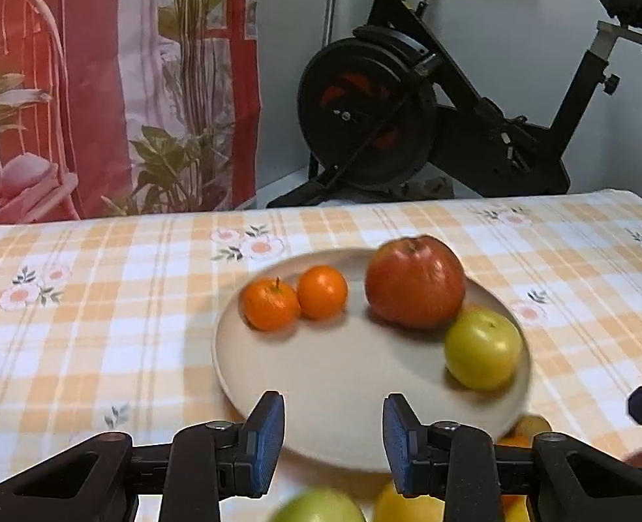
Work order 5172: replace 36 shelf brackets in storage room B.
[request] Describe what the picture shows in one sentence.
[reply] Two black gripper jaws reach toward a plate of fruit on a checked, flowered tablecloth, with more fruit at the bottom edge and an exercise bike in the background.
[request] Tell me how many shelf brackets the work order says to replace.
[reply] The work order says to replace 36 shelf brackets.
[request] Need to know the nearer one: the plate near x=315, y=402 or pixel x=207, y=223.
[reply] The plate near x=315, y=402
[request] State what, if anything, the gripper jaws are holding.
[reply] The gripper jaws are open and not holding anything.
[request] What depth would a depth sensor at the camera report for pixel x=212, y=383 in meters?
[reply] 0.286 m
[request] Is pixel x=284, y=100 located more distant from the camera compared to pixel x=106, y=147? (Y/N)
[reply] Y
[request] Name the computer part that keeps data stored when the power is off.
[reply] The hard drive or SSD
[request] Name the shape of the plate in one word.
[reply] Round
